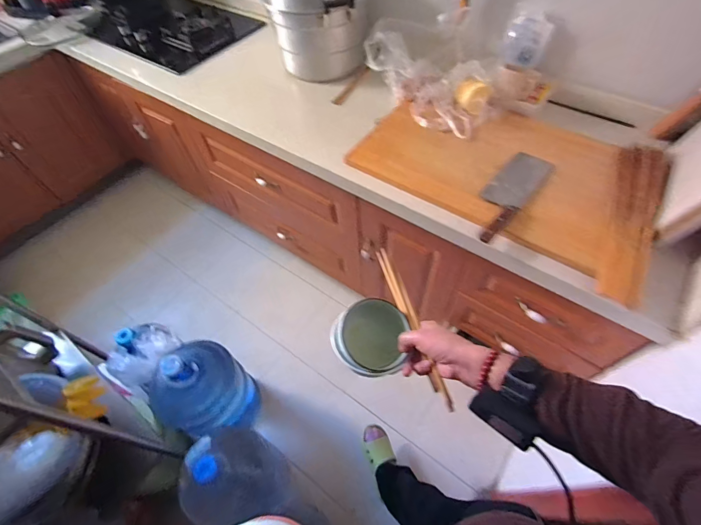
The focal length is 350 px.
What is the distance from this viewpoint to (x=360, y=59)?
1064 mm

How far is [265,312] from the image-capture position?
153.1 cm

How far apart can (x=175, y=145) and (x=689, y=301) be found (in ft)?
5.523

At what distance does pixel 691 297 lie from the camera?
2.143 feet

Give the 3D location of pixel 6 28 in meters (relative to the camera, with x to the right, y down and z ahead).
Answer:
(-1.489, -1.014, 1.535)

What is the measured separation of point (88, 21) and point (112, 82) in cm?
32.4

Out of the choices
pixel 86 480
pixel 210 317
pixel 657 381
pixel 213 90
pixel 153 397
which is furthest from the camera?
pixel 210 317

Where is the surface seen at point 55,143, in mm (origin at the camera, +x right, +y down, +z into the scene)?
(-1387, -557, 1667)

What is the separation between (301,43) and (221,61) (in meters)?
0.340

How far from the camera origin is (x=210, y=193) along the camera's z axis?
1.626 meters

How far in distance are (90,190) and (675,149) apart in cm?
238.5

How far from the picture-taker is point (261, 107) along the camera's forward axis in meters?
1.167

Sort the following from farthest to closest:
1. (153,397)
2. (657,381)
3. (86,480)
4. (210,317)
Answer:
(210,317)
(153,397)
(86,480)
(657,381)

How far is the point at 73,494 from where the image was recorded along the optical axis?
705 millimetres

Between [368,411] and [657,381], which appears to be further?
[368,411]

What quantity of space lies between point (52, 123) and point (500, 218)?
1.988m

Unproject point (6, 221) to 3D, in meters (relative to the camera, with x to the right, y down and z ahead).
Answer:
(-1.543, -0.183, 1.593)

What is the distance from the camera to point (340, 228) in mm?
1127

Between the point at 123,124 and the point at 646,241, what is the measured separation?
225.1cm

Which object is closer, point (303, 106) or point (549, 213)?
point (549, 213)

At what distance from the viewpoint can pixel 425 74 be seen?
3.111 feet

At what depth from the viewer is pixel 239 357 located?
140.7cm

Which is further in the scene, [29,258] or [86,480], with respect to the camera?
[29,258]
